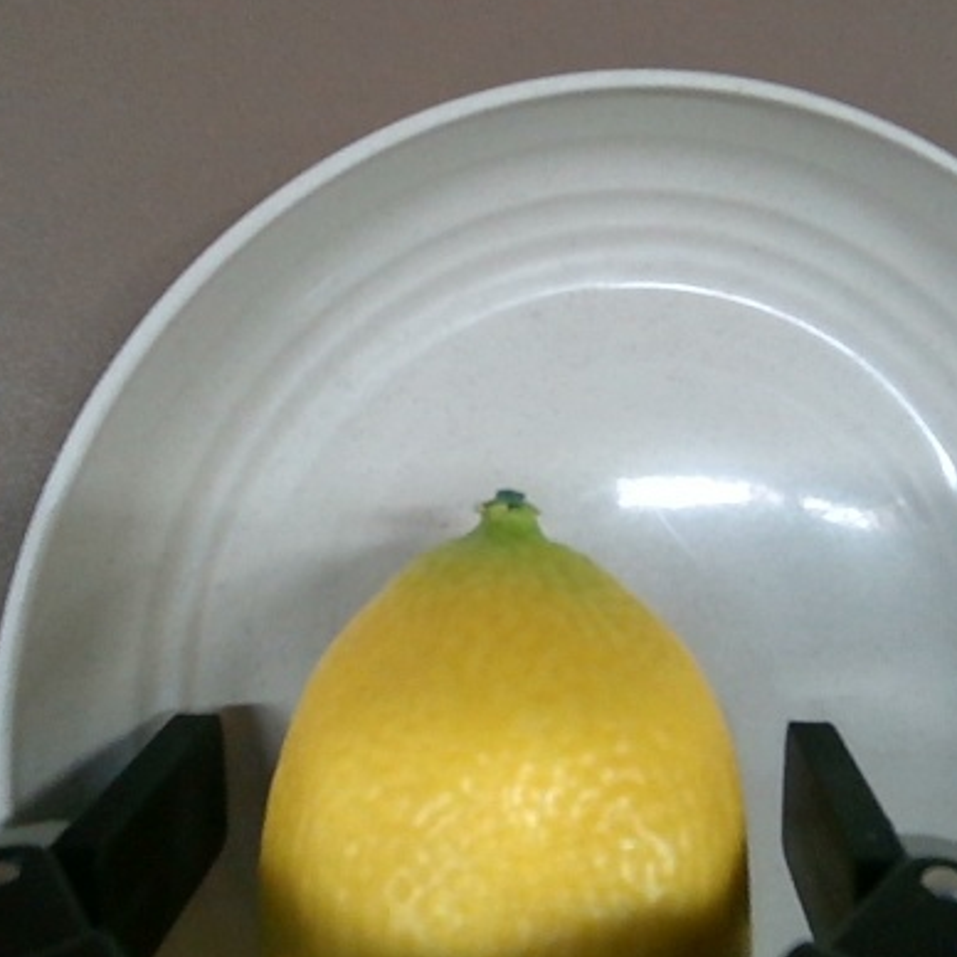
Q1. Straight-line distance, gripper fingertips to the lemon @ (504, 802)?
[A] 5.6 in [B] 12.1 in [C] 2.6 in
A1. C

